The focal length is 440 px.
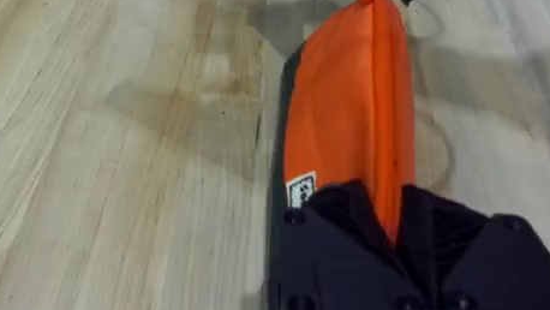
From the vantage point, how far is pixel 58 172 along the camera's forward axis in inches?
11.13

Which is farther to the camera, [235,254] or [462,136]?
[462,136]

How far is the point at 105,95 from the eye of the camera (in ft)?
1.068

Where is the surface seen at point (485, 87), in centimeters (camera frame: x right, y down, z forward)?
(17.6, -5.7, 36.9)

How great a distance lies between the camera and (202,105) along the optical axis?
32.8 centimetres

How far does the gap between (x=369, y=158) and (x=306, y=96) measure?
0.246ft

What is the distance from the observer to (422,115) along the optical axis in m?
0.342

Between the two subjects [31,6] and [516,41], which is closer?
[31,6]

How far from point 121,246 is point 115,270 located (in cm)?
1.5

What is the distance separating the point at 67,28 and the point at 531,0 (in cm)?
44.7

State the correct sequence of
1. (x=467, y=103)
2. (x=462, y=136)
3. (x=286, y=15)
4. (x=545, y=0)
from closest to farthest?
1. (x=462, y=136)
2. (x=467, y=103)
3. (x=286, y=15)
4. (x=545, y=0)

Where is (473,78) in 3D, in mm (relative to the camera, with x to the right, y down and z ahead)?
(168, -65, 374)

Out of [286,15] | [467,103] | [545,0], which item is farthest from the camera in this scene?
[545,0]

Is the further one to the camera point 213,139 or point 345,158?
point 213,139

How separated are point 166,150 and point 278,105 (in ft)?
0.301

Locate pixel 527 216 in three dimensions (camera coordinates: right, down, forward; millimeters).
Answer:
(171, 42, 297)

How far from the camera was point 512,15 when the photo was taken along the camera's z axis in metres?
0.434

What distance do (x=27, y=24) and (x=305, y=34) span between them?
9.27 inches

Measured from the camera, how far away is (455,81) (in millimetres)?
370

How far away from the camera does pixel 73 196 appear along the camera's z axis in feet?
0.898

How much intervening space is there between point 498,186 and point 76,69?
1.068ft

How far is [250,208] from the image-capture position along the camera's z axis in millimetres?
280

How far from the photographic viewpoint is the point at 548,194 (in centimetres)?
30.9
